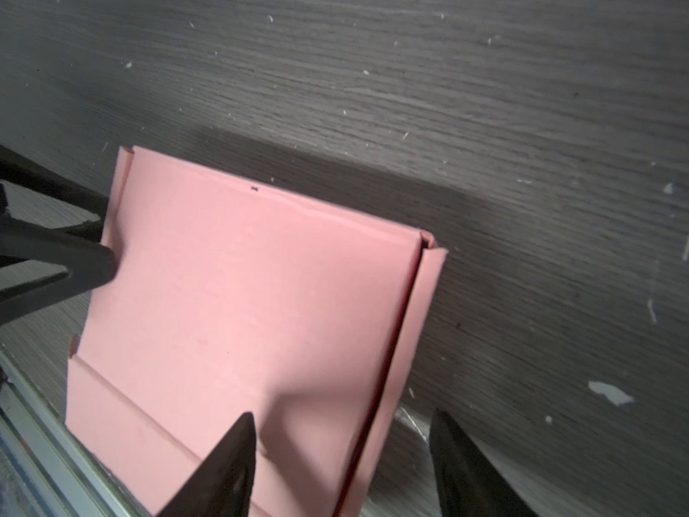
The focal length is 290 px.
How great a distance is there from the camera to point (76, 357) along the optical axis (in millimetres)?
146

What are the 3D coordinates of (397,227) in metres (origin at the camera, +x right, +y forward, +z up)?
(0.016, 0.090, 0.009)

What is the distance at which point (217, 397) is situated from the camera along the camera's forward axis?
0.362 feet

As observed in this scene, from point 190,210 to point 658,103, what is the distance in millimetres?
178

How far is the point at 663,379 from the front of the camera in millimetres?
98

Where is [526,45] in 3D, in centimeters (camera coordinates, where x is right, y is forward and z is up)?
(7.2, 11.5, 7.9)

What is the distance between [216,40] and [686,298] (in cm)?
24.8

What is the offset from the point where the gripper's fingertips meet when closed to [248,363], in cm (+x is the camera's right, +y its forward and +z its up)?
(-3.5, 1.2, 1.5)

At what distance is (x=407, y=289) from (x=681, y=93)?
0.371 feet

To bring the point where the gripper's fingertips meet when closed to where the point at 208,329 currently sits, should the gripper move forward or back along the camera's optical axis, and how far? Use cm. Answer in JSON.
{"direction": "forward", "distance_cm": 2.0}

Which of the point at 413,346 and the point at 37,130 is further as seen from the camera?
the point at 37,130

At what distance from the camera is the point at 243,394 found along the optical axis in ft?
0.348

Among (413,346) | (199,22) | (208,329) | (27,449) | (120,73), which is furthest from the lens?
(27,449)

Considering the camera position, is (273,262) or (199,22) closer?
(273,262)

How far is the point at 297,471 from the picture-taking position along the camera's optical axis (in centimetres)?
9.6

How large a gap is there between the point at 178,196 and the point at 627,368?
18.4 cm

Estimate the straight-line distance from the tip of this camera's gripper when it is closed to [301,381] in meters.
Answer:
0.019

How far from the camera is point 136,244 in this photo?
0.438ft

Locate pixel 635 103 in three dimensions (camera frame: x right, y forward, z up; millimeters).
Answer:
(103, 102, 51)

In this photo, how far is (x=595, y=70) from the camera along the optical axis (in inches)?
4.20

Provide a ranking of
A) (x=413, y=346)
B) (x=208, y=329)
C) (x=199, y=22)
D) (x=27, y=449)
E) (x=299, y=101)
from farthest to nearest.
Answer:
(x=27, y=449) → (x=199, y=22) → (x=299, y=101) → (x=208, y=329) → (x=413, y=346)

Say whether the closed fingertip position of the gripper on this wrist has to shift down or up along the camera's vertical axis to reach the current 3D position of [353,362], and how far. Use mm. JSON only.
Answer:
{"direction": "up", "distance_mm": 20}

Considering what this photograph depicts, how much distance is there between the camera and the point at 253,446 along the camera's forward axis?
8.7cm

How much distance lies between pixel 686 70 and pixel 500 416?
0.429 ft

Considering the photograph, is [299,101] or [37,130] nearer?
[299,101]

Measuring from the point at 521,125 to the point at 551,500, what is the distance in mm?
136

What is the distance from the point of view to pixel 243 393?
0.348ft
